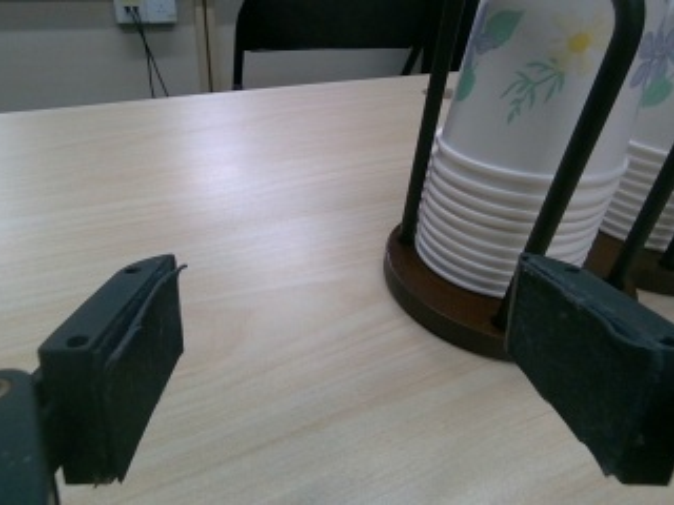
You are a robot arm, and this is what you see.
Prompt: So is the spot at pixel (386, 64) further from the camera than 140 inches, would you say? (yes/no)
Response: no

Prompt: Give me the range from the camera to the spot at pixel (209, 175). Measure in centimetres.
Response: 30.5 centimetres

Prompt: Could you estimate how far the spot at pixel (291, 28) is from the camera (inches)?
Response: 36.9 inches

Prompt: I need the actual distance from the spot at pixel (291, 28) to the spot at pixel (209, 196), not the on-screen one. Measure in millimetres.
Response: 784 millimetres

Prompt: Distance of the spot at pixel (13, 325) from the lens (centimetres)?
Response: 17.7 centimetres

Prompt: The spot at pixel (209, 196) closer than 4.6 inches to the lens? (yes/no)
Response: no

